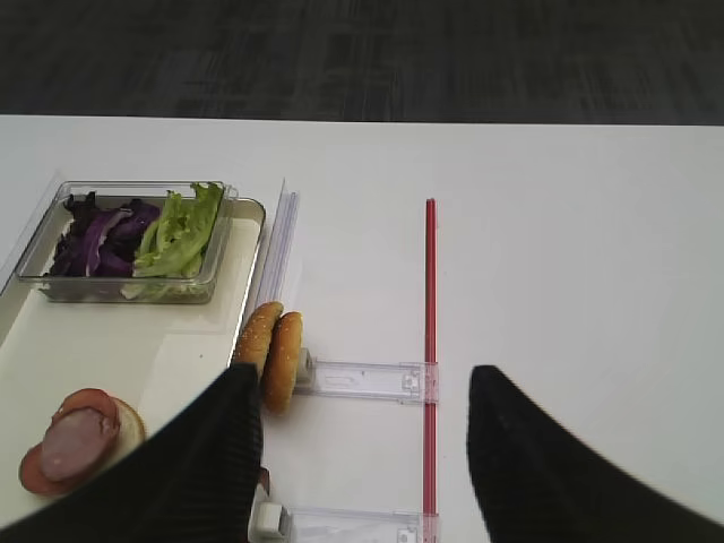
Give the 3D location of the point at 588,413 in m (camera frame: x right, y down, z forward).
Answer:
(0.196, 0.140, 0.489)

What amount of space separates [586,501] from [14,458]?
0.550m

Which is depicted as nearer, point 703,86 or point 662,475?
point 662,475

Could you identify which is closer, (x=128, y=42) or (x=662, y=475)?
(x=662, y=475)

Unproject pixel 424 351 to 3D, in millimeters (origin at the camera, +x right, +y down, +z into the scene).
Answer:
(57, 93, 531)

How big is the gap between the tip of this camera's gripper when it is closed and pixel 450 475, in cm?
38.1

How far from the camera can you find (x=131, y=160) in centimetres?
71.3

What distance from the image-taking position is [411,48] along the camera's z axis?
6.516 feet

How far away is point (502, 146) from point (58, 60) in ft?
6.334

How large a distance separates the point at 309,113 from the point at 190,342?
134.5 centimetres

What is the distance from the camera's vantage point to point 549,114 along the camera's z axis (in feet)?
5.681

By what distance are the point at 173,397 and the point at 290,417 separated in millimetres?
111

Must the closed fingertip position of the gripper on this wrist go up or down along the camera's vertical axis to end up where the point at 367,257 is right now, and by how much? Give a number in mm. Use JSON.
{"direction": "up", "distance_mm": 30}

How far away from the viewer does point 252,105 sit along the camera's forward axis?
5.956 ft

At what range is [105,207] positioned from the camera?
624 mm

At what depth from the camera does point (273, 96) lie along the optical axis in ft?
6.040

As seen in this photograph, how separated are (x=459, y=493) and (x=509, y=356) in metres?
0.135

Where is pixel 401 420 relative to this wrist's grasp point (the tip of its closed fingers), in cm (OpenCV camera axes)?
(3.2, 11.5, 37.2)

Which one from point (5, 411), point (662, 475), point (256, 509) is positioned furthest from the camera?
point (5, 411)

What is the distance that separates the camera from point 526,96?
1.791 metres

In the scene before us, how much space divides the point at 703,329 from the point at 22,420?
64.0 centimetres

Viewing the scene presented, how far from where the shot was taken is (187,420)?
92mm

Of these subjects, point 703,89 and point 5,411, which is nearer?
point 5,411

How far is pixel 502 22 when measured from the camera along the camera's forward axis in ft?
6.772

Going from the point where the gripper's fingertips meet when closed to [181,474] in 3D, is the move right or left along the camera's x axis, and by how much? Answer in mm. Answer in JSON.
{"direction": "left", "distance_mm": 25}

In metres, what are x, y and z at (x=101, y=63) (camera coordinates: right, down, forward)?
(-0.947, -0.683, 2.000)

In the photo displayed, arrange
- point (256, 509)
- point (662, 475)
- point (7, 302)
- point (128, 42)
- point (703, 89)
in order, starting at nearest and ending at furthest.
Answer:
point (256, 509) < point (662, 475) < point (7, 302) < point (703, 89) < point (128, 42)
